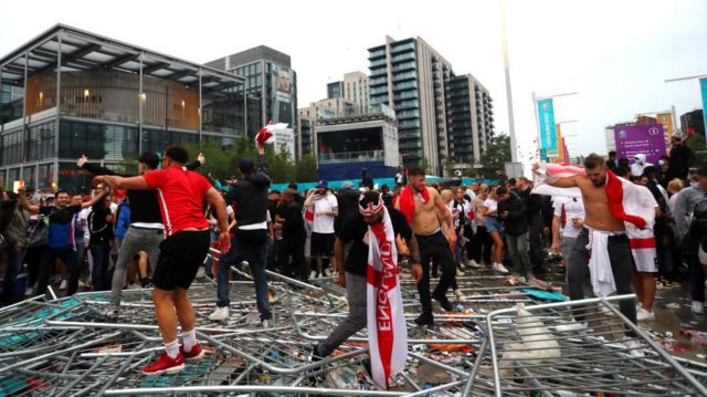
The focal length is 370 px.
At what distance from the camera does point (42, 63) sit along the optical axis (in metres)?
43.7

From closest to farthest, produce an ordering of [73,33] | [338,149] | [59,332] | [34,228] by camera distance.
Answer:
[59,332], [34,228], [73,33], [338,149]

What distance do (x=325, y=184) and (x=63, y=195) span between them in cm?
497

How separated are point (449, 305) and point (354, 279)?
2.23m

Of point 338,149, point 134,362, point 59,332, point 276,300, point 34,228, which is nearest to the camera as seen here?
point 134,362

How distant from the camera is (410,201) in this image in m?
5.12

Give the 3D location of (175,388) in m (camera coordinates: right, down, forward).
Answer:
(-1.21, 1.29, 2.49)

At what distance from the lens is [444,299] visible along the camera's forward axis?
203 inches

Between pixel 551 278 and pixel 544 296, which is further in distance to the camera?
pixel 551 278

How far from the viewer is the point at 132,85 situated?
156 feet

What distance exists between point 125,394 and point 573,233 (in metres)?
5.98

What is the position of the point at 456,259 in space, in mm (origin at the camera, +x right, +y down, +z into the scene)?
(2493, 1466, 8836)

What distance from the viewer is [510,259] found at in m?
9.12

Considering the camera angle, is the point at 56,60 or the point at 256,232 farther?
the point at 56,60

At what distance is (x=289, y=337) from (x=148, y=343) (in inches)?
56.6

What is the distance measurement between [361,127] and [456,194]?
1985 inches

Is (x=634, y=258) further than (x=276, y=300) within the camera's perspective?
No

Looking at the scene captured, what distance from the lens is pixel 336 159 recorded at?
56.9 meters

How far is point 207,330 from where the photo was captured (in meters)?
3.95

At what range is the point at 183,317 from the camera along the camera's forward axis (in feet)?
11.1

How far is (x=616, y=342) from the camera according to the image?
2568mm

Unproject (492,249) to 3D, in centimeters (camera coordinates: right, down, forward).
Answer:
(370, 135, 976)

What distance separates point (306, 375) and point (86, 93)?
2133 inches
